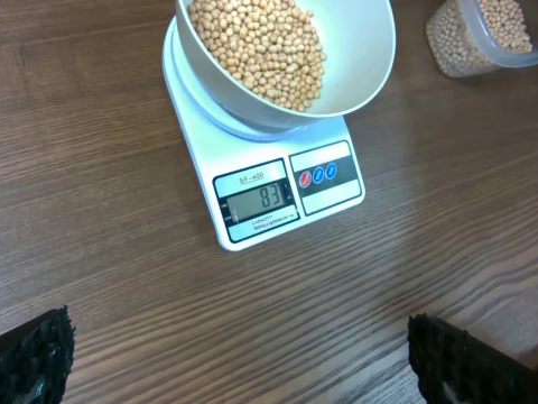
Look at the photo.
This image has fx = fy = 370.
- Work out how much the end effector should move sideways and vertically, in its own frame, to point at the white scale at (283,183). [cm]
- 2.8cm to the right, 4.9cm down
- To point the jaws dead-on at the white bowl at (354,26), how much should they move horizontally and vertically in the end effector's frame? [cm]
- 8.7cm to the right, 7.2cm up
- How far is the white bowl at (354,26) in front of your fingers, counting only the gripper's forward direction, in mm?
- 264mm
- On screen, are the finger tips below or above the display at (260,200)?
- below
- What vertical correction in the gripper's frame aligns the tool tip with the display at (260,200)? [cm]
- 5.8cm down
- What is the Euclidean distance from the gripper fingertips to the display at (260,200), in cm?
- 20.9cm
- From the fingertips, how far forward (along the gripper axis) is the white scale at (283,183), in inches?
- 8.5in
